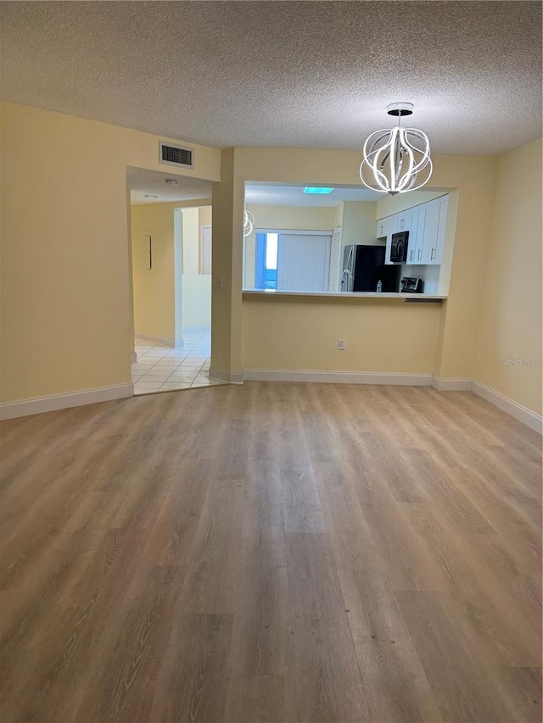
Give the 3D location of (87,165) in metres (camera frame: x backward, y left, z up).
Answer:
(-3.83, 1.56, 1.66)

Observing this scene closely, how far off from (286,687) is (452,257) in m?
4.38

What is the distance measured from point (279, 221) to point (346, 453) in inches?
255

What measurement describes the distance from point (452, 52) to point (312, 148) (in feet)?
7.62

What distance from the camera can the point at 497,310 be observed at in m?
4.54

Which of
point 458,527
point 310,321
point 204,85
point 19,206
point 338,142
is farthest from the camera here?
point 310,321

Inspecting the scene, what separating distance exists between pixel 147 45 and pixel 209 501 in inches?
97.2

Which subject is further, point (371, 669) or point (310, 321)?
point (310, 321)

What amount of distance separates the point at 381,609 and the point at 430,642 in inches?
8.0

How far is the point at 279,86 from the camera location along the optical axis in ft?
9.36

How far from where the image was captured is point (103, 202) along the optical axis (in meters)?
3.98

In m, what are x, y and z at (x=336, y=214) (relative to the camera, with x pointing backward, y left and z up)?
(-8.45, -1.21, 2.74)

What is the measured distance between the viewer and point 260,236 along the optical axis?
9070 mm

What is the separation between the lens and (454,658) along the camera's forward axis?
5.11 ft

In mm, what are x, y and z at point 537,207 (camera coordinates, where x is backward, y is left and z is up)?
(-3891, -2288, 1328)

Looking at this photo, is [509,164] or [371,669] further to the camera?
[509,164]

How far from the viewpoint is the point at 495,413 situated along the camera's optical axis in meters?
4.28

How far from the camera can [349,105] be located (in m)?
3.15

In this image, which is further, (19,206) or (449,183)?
(449,183)

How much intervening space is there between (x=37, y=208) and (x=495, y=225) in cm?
428

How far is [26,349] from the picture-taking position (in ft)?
12.3

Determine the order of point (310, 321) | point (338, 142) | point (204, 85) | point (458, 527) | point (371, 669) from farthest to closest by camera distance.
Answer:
1. point (310, 321)
2. point (338, 142)
3. point (204, 85)
4. point (458, 527)
5. point (371, 669)

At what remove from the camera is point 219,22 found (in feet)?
6.95
